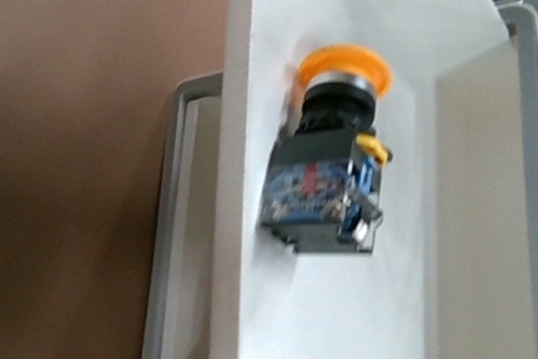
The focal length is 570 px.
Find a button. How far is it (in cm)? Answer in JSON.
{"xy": [327, 160], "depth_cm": 21.2}
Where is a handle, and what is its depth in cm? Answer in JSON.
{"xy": [173, 250], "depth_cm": 47.2}
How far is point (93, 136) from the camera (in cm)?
43.6
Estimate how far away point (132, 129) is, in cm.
47.0
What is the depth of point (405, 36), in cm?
35.9
